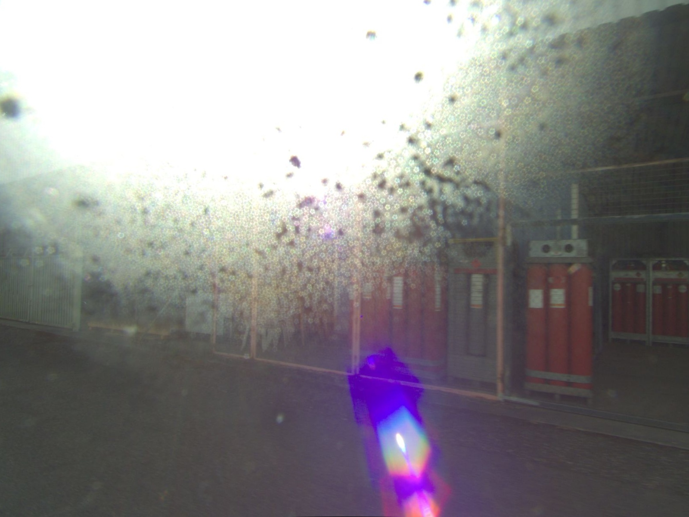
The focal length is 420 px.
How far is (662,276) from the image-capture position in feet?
30.5

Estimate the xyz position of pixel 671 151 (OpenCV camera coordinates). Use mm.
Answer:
(8314, -2613, 10811)

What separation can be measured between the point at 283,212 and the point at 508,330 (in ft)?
53.8

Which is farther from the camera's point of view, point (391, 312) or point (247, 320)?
point (247, 320)

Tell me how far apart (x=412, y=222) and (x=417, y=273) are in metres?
2.02

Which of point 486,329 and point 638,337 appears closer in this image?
point 486,329

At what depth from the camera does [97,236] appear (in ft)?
67.7

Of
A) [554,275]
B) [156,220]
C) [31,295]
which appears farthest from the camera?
[156,220]

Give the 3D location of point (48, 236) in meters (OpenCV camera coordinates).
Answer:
(-11.09, -0.79, 15.83)

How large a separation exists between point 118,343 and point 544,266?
25.9ft

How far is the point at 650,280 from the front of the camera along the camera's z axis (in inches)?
368

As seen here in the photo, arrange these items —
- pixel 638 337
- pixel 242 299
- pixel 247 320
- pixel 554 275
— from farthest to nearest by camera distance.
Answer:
pixel 638 337, pixel 242 299, pixel 247 320, pixel 554 275

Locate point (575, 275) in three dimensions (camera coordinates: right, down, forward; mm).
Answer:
(2672, 192, 4902)

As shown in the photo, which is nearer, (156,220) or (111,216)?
(111,216)

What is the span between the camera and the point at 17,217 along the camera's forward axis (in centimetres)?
1793

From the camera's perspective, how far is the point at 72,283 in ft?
34.3

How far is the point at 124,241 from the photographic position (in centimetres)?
2178

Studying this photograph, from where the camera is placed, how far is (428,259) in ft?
18.3

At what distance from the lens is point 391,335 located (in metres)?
5.95

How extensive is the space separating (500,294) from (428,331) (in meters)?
1.11

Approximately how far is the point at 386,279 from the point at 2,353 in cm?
712

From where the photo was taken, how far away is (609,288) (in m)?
11.5

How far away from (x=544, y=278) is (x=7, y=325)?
13.0 meters
